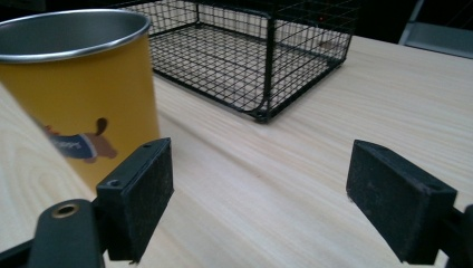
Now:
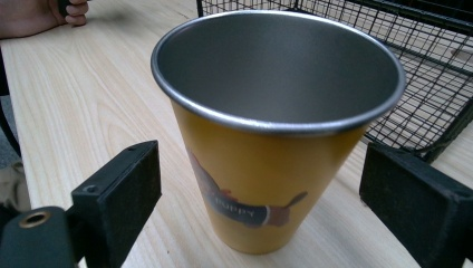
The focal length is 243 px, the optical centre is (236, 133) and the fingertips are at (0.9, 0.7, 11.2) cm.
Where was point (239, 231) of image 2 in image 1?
[86, 171]
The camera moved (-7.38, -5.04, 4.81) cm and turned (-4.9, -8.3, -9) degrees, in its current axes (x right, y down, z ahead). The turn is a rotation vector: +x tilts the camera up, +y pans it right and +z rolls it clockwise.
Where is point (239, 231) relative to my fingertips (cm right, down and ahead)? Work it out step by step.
In image 1: (86, 171)
Lens distortion: small
Corrected for the turn = (86, 171) rotated by (4.9, 8.3, 9) degrees = (129, 129)
Parallax in x = 129 - 239 = -110 px
Pixels from centre = 129 - 236 = -107 px
Depth = (focal length × move right - pixels from centre × move ahead) / parallax = (243 × (-7.38) - (-107) × 4.81) / (-110) = (-1793.34 - (-514.67)) / (-110) = -1278.67 / (-110) = 11.6 cm
Right of the camera = (x - centre x) × depth / focal length = (239 - 236) × 11.6 / 243 = 0.1 cm
Down from the camera = (y - centre y) × depth / focal length = (231 - 133) × 11.6 / 243 = 4.7 cm
From the fingertips = (right, down, depth) - fingertips = (0.1, 4.7, 11.6) - (0.9, 0.7, 11.2) = (-0.8, 4.0, 0.4) cm
Between the fingers? no
